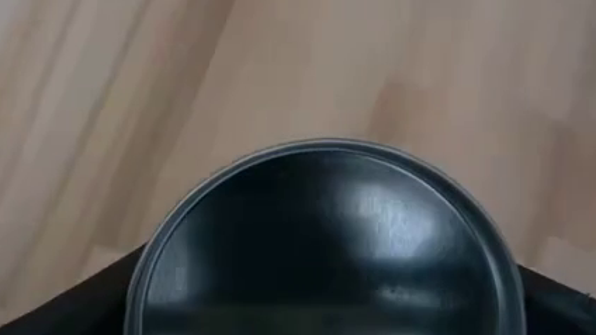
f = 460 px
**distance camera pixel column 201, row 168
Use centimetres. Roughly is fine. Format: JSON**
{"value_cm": 28}

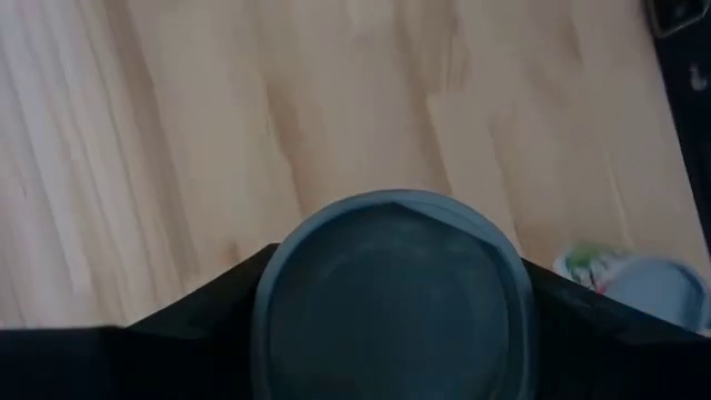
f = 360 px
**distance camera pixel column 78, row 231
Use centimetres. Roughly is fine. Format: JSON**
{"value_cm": 37}

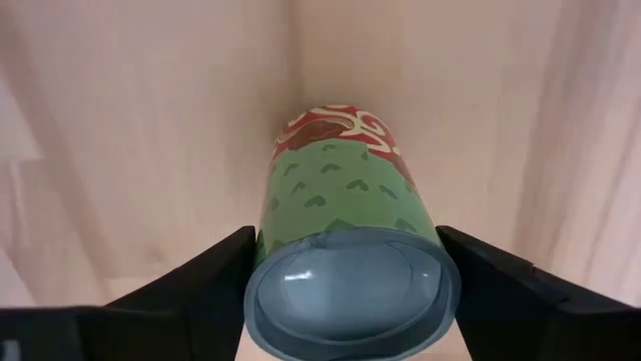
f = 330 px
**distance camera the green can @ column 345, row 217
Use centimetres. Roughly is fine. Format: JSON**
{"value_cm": 8}

